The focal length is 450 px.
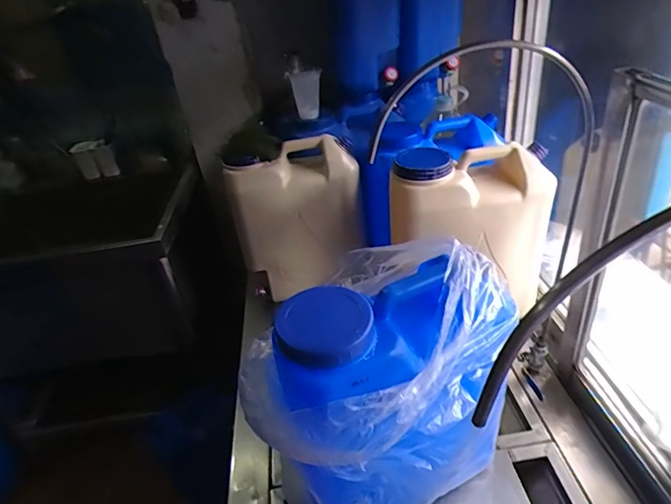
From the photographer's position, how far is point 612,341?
44.85 inches

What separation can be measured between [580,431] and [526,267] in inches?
13.77

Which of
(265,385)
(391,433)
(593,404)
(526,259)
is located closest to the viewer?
(391,433)

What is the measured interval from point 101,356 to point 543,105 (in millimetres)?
1461

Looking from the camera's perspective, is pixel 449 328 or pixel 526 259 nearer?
pixel 449 328

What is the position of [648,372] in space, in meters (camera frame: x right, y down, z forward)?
(0.770, 0.296, 1.110)

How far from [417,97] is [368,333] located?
1.048m

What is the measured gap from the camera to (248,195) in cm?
106.4

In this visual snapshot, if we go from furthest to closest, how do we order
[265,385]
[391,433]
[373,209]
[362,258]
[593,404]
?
[373,209] > [593,404] > [362,258] > [265,385] > [391,433]

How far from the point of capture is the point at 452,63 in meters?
1.306

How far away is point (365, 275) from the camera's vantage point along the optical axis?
72.2 centimetres

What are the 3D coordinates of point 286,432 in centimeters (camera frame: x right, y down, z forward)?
(-5.8, 21.6, 54.1)

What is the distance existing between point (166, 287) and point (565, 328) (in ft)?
3.298

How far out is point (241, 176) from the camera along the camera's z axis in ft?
3.460

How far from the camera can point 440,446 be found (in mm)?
521

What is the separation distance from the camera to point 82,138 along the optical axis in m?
1.751

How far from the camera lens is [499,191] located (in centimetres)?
91.8

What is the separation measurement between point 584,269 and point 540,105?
3.263ft

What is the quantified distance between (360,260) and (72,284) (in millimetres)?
941

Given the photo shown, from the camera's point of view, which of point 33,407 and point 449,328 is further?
point 33,407

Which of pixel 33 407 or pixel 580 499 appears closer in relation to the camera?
pixel 580 499

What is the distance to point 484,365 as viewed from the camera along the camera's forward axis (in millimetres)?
560

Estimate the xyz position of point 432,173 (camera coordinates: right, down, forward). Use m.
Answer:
(0.189, -0.155, 0.885)
